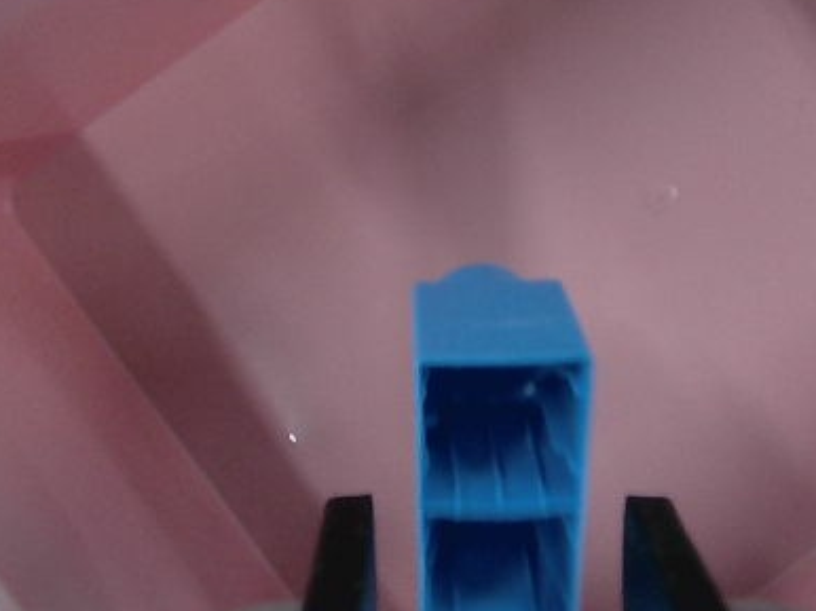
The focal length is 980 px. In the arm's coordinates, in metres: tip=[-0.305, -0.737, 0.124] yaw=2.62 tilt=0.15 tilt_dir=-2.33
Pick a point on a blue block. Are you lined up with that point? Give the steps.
Blue block: at (504, 362)
Where the gripper would land: (503, 528)
Error right in the image ≈ 0.002 m
Error up in the image ≈ 0.027 m
Image right, in the arm's axes = (cos(yaw), sin(yaw)) = (cos(2.62), sin(2.62)) = (-0.867, 0.498)
Image up, in the arm's axes = (-sin(yaw), cos(yaw)) = (-0.498, -0.867)
Move = error right × image right + error up × image up = 0.002 × (-0.867, 0.498) + 0.027 × (-0.498, -0.867) = (-0.015, -0.022) m
Target = tip + move = (-0.305, -0.737) + (-0.015, -0.022) = (-0.320, -0.759) m
Distance to move = √((-0.015)² + (-0.022)²) = 0.027 m
Lined up (within 0.02 m)? 0.027 ≥ 0.02, so no
